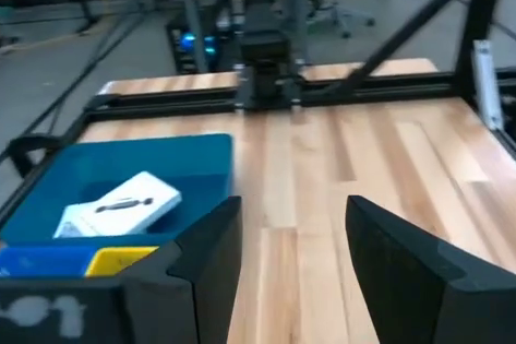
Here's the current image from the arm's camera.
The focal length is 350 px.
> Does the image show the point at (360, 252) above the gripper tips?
no
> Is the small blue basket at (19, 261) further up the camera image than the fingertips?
no
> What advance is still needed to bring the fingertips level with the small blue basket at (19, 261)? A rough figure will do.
9 inches
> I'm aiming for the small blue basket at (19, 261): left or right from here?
left
